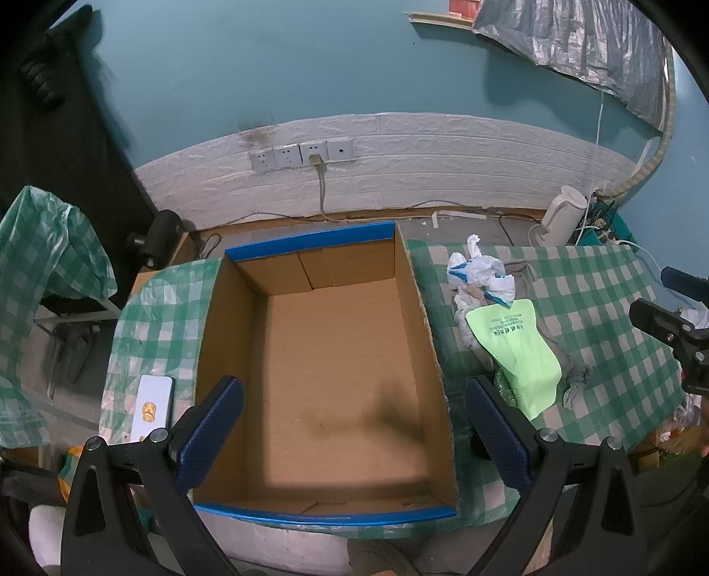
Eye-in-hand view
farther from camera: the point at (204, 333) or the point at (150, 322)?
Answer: The point at (150, 322).
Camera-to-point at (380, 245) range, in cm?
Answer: ~34.2 cm.
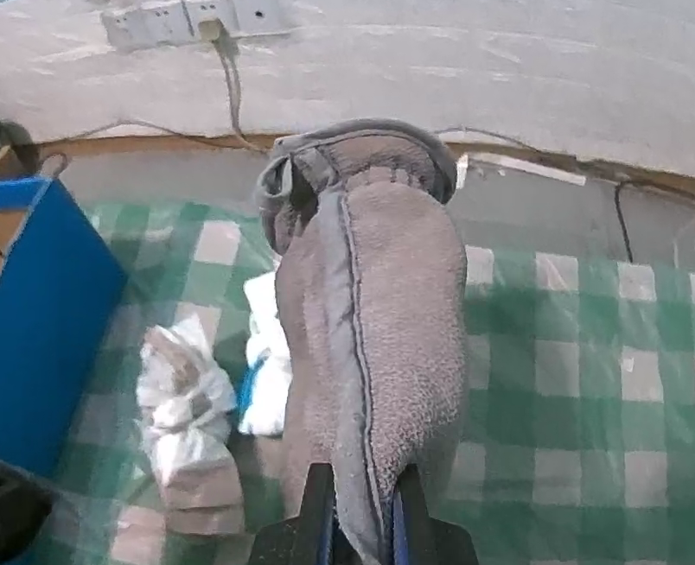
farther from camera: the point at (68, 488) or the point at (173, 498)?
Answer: The point at (68, 488).
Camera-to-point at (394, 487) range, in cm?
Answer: ~10.7 cm.
